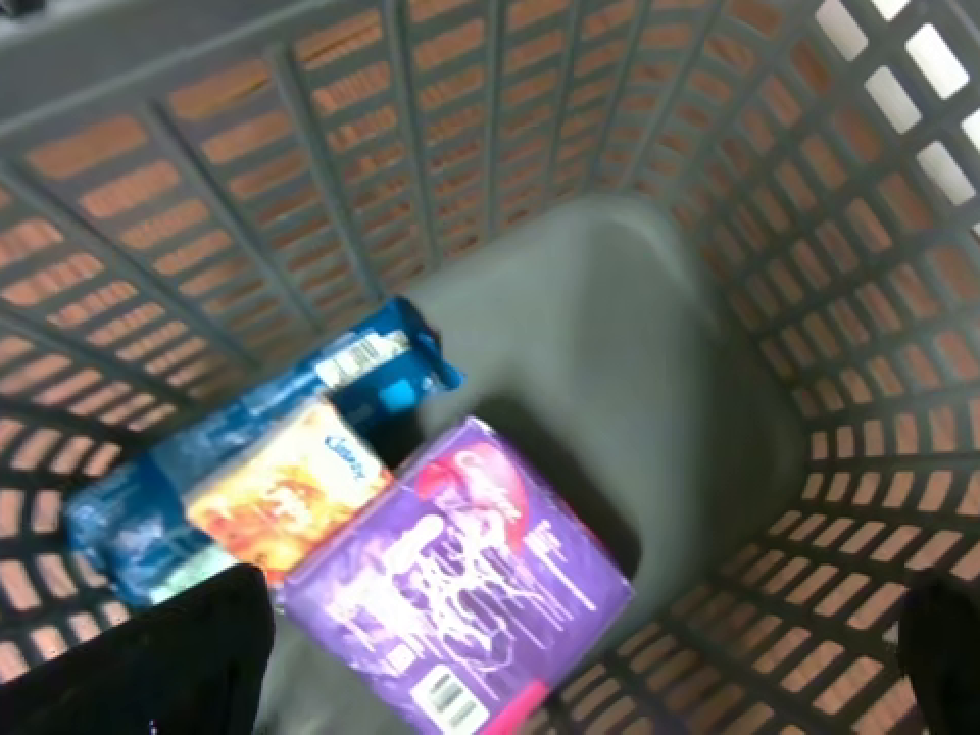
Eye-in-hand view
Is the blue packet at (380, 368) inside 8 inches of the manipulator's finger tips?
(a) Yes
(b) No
(b)
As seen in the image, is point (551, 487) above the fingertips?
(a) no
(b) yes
(b)
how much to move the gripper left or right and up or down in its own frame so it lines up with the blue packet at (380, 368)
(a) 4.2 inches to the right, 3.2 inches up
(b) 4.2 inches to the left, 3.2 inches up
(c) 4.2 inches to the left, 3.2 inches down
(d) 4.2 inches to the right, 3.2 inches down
(c)
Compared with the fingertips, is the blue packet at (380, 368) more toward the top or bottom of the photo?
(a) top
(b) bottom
(a)
